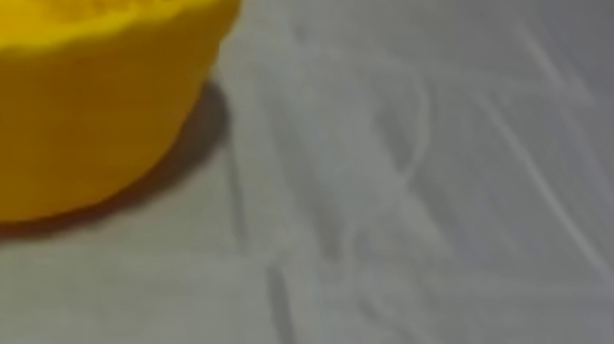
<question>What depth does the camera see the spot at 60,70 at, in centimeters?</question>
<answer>From where the picture was taken, the spot at 60,70 is about 26.5 cm away.</answer>
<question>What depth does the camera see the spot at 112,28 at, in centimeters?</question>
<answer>From where the picture was taken, the spot at 112,28 is about 26.5 cm away.</answer>
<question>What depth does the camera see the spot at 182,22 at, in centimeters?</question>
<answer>From where the picture was taken, the spot at 182,22 is about 29.2 cm away.</answer>
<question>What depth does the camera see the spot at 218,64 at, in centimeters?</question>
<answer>From where the picture was taken, the spot at 218,64 is about 44.6 cm away.</answer>
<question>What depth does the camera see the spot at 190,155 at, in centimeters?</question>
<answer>From where the picture was taken, the spot at 190,155 is about 38.7 cm away.</answer>
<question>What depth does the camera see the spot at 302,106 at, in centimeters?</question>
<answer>From where the picture was taken, the spot at 302,106 is about 43.9 cm away.</answer>
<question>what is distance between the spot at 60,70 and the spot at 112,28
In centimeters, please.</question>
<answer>A string stretched from the spot at 60,70 to the spot at 112,28 would measure 2.3 cm.</answer>
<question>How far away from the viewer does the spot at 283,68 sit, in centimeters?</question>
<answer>The spot at 283,68 sits 45.9 cm from the camera.</answer>
